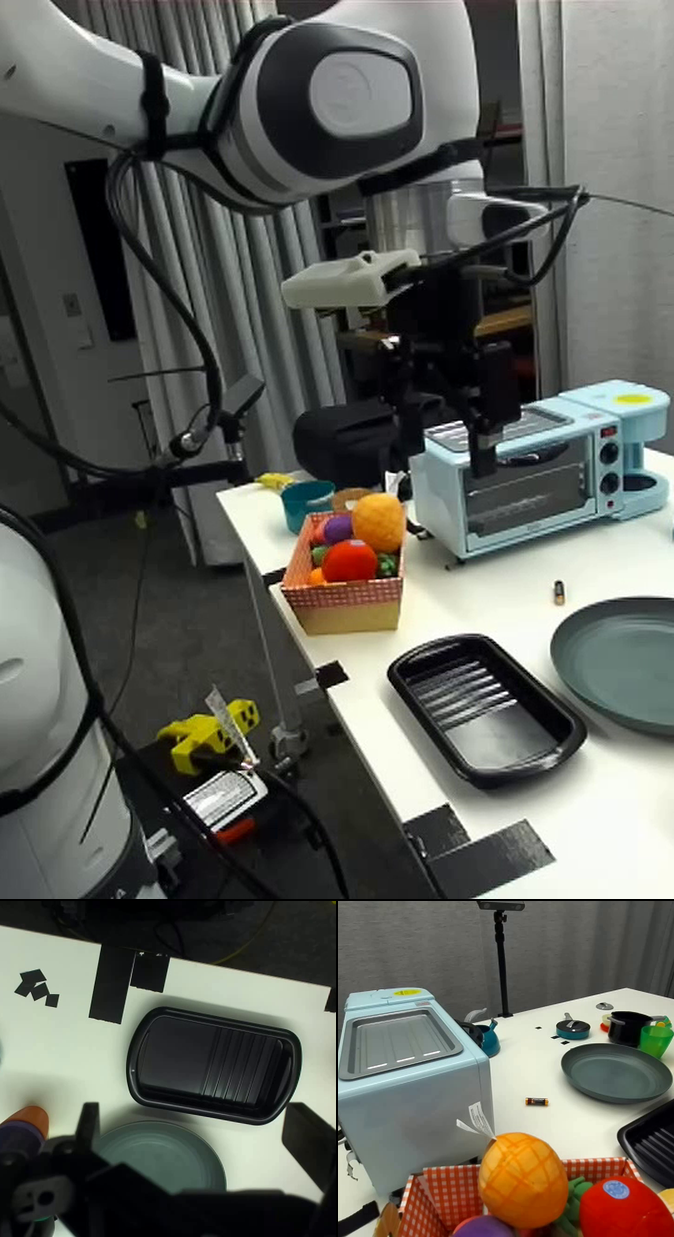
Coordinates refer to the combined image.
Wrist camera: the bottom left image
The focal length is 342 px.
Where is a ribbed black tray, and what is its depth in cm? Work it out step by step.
Location: (213, 1066)
Opposite edges: (128, 1051), (298, 1082)
Size in pixels = sqrt((298 - 128)**2 + (1082 - 1051)**2) = 173 px
Actual size ~ 26.1 cm
Depth = focal length * actual size / size in pixels = 342 * 26.1 / 173 = 51.6 cm
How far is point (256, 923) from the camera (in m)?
1.234
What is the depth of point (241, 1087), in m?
0.542
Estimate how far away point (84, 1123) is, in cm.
13.3
